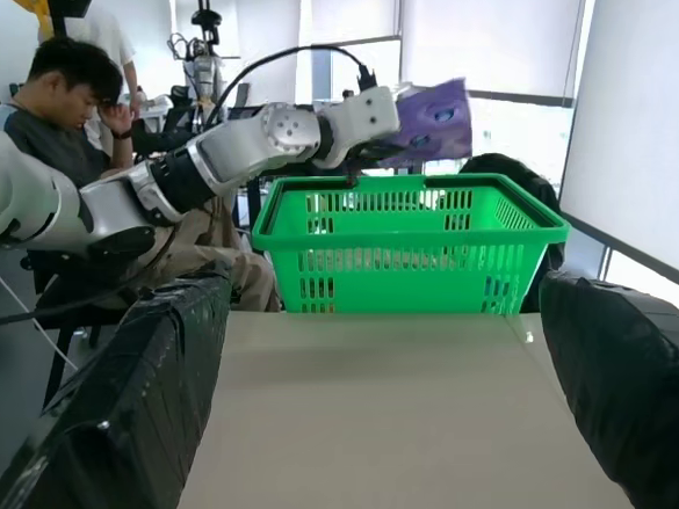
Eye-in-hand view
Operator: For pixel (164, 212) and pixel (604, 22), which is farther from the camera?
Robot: Pixel (604, 22)
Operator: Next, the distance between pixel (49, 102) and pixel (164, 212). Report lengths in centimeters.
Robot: 93.6 centimetres
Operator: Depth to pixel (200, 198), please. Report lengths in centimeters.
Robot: 43.8 centimetres
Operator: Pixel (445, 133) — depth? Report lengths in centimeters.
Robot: 46.5 centimetres
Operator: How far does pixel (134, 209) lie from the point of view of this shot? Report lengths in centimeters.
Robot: 42.7 centimetres
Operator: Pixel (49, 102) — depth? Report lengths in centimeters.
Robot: 111.3 centimetres
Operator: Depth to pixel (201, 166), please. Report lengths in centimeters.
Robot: 42.1 centimetres
